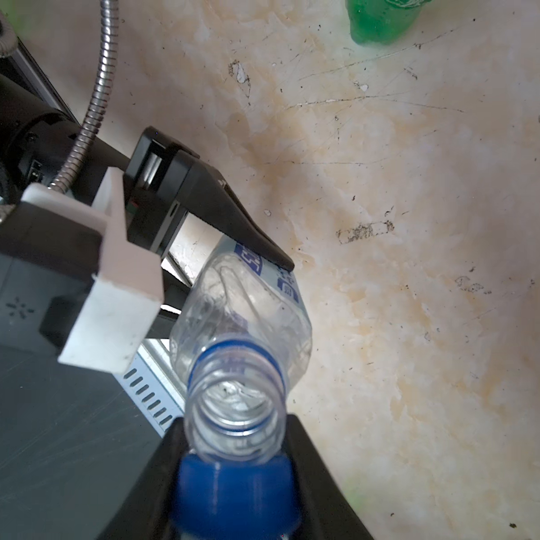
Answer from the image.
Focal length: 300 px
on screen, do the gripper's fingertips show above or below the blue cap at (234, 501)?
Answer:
The gripper's fingertips appear above the blue cap at (234, 501) in the 2D image.
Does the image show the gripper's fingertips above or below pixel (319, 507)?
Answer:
In the image, the gripper's fingertips are above pixel (319, 507).
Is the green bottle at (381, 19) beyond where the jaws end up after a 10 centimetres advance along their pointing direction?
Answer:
yes
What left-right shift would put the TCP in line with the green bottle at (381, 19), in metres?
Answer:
From here, 0.114 metres right.
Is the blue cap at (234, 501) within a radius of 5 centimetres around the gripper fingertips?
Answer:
yes
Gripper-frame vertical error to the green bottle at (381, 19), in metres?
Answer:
You'd move 0.144 metres up.
